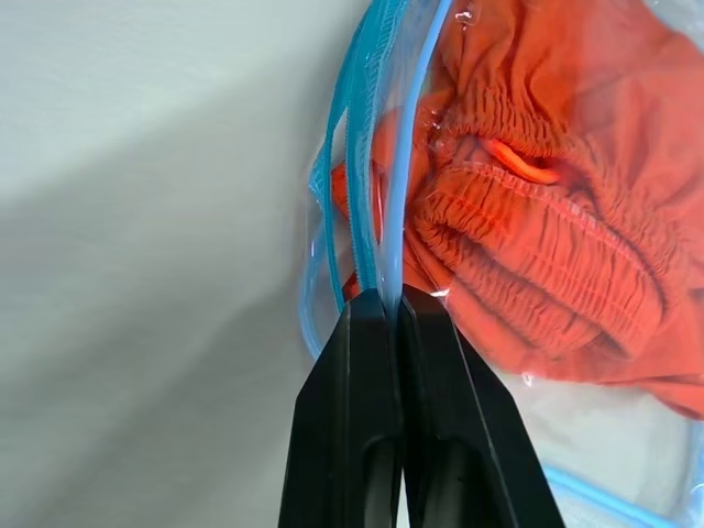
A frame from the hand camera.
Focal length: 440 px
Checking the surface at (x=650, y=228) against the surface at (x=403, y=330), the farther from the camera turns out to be the surface at (x=650, y=228).
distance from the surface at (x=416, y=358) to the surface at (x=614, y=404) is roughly 0.16 m
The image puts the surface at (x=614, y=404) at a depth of 0.18 m.
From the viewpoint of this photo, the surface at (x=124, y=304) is 0.12 m away.
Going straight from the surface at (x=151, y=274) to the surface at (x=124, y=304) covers 0.01 m.
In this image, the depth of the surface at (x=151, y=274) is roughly 0.13 m.
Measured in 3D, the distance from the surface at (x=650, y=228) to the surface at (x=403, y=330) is 0.12 m.
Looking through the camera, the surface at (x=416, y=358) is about 0.07 m away.
